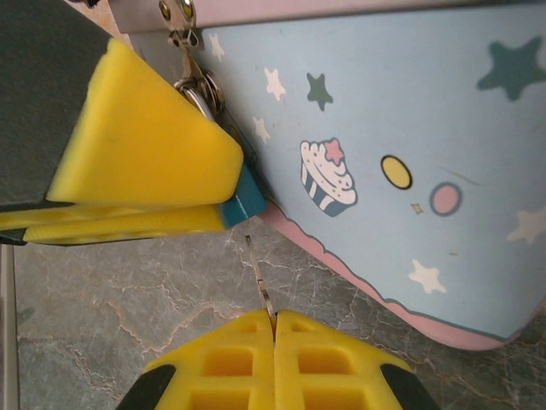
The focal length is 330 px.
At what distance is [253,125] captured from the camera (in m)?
0.083

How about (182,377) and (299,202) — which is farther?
(299,202)

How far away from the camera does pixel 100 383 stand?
22.0 cm

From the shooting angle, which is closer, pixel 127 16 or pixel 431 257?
pixel 431 257

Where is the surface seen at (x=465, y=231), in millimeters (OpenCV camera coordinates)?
(28, 4, 50)

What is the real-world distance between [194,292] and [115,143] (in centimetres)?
16.2

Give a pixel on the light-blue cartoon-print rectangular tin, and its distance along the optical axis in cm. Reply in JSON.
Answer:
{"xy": [409, 129], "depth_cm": 4.9}

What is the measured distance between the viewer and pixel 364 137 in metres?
0.056

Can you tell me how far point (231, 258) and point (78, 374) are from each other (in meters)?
0.150

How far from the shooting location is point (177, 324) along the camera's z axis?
206 mm

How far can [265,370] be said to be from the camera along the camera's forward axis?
0.063m

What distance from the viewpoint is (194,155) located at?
7.5 cm

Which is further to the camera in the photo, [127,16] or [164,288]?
[164,288]

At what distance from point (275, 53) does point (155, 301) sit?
0.209 m

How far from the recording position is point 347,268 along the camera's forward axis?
0.253 ft

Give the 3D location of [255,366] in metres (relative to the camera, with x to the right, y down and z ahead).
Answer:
(-0.004, 0.032, 0.065)

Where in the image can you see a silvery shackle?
(201, 103)

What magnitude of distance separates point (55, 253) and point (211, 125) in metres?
0.399

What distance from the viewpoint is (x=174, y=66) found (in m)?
0.103

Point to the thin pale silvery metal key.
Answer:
[258,278]
